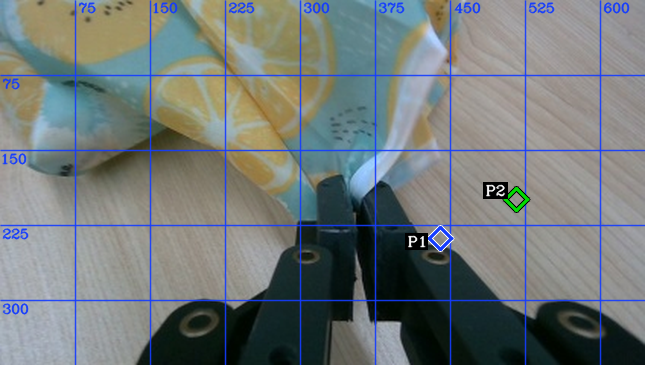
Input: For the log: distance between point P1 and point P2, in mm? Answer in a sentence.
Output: Between point P1 and point P2, the distance is 40 mm.
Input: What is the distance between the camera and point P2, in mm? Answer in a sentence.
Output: Measured from the camera, point P2 is 139 mm away.
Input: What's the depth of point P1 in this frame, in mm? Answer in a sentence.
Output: Looking through the camera, point P1 is about 129 mm away.
